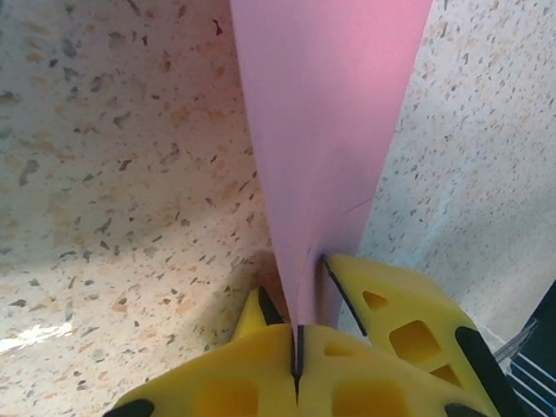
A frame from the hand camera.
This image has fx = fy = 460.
Query: What's the z-distance of the spot at (231,264) from the camera in cm?
Result: Estimated at 13.1cm.
Query: Which is nearer to us in this shot, the spot at (429,314) or the spot at (229,309)?
Result: The spot at (429,314) is nearer the lens.
Query: Locate a pink sheet with one point.
Result: (327,75)
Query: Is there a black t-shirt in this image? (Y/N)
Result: N.
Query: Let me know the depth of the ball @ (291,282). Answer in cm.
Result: There isn't a ball in this view.
